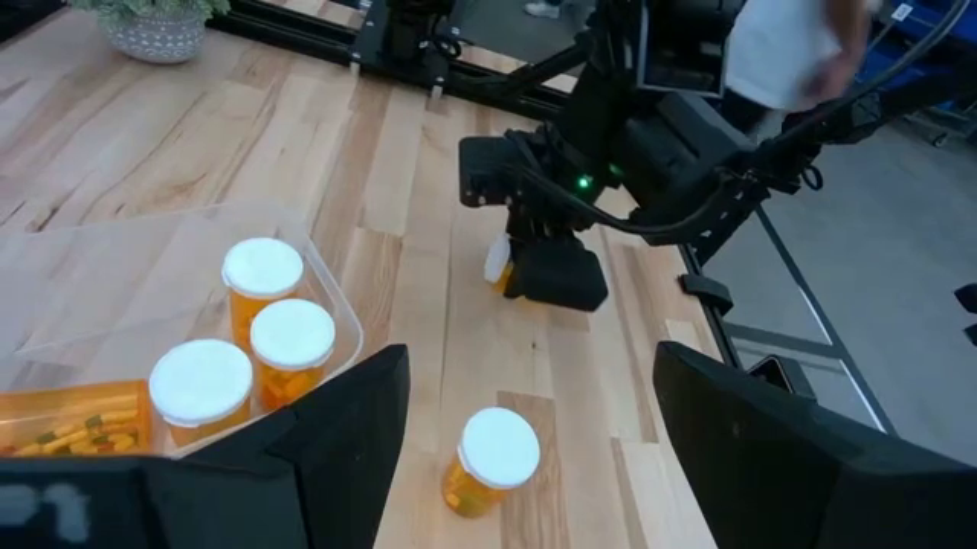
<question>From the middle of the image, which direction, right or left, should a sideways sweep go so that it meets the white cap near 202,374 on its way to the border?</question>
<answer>Left.</answer>
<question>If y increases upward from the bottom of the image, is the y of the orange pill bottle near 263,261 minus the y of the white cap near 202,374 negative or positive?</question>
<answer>Positive.</answer>
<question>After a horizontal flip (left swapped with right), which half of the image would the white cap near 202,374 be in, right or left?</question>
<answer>Right.</answer>
